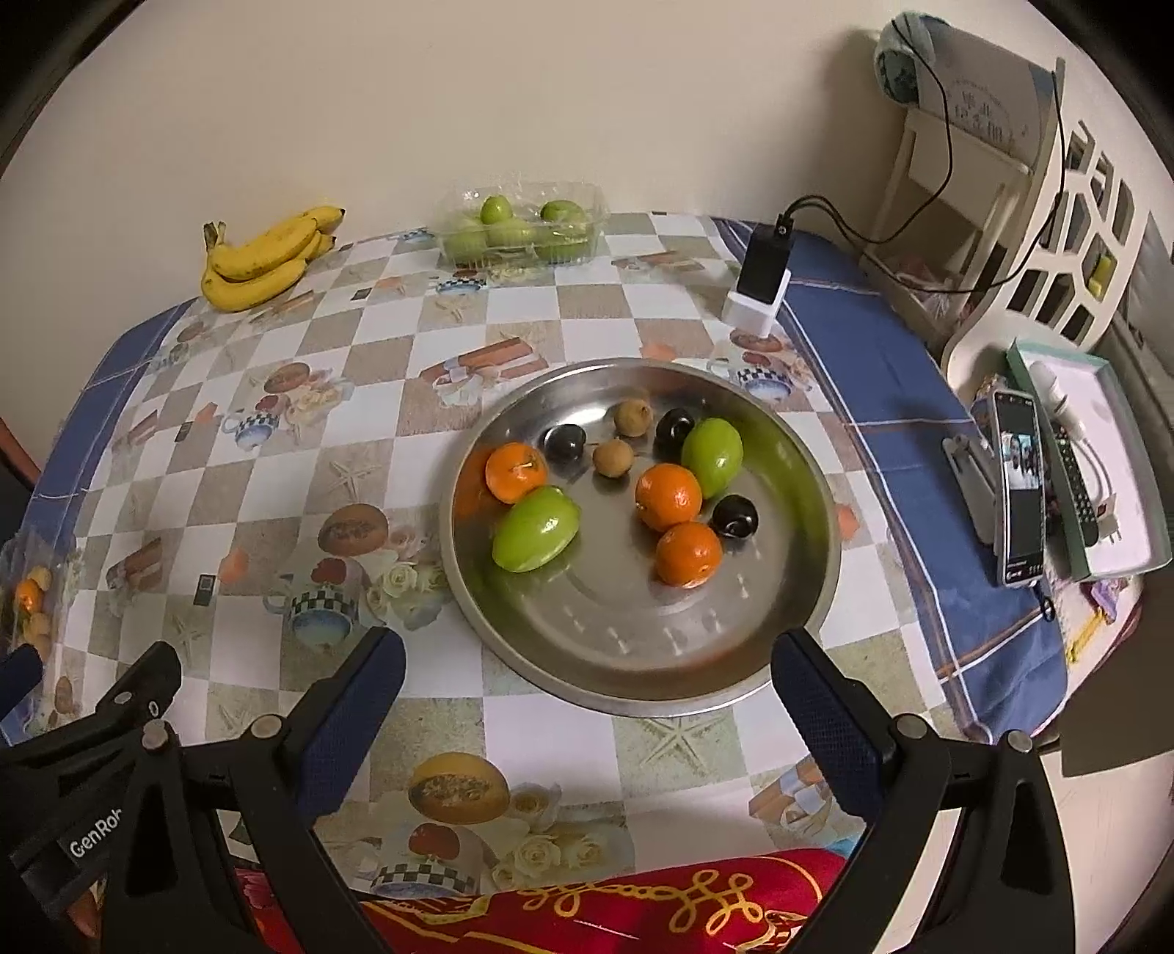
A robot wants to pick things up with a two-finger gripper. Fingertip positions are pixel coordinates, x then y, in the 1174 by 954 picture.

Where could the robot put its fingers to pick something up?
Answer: [[569, 487], [652, 449]]

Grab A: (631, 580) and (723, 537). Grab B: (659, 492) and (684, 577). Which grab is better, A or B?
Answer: A

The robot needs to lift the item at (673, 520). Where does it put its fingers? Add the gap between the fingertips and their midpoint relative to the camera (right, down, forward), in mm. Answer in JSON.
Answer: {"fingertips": [[626, 544], [714, 522]], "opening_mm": 56, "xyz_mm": [50, 17, 260]}

